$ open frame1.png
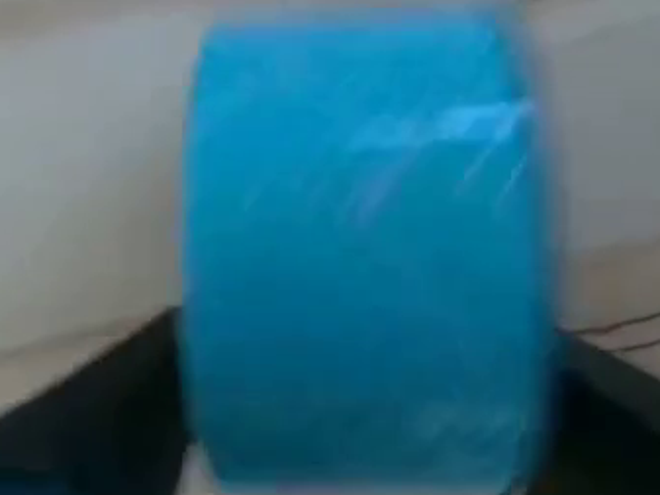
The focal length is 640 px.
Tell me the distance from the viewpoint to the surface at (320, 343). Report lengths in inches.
2.8 in

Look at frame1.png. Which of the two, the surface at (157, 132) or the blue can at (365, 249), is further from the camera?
the surface at (157, 132)

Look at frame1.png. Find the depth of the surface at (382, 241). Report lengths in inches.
2.8 in

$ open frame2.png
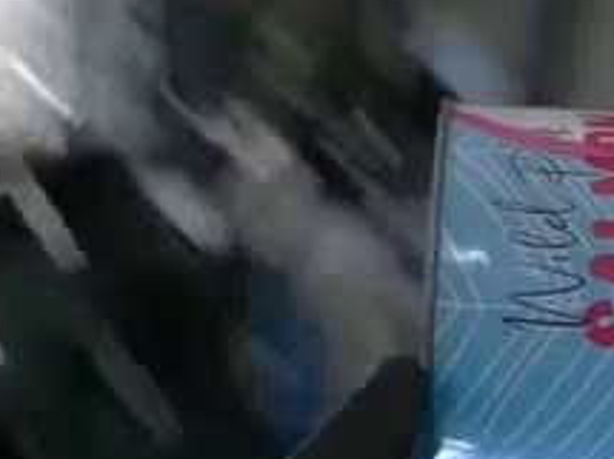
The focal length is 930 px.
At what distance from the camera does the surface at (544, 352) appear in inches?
4.0 in

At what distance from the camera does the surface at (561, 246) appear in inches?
4.1 in

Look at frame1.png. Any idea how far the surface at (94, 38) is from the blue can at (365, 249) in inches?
3.1 in

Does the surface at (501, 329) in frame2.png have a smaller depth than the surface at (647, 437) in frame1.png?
no

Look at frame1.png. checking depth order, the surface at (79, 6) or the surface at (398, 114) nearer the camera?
the surface at (398, 114)

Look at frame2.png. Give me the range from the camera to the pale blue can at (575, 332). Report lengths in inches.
4.0 in

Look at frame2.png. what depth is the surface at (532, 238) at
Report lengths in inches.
4.1 in

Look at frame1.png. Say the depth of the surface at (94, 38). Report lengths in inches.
4.6 in

